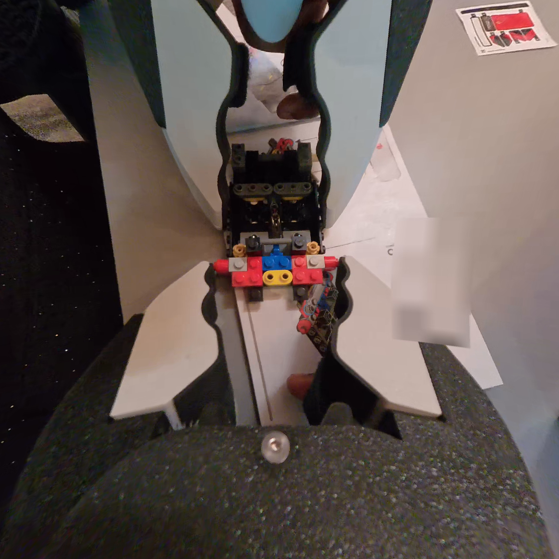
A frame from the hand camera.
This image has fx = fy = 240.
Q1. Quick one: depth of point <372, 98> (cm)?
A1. The distance between the lens and point <372, 98> is 9.7 cm.

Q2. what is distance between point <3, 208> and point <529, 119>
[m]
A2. In the real scene, point <3, 208> and point <529, 119> are separated by 0.374 m, point to point.

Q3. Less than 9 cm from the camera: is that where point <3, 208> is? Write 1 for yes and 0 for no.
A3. 0

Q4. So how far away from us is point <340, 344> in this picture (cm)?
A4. The distance between the lens and point <340, 344> is 7.7 cm.

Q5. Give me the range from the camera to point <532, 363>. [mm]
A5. Measured from the camera, point <532, 363> is 136 mm away.

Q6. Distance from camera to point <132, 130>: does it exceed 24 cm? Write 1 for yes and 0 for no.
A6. 0

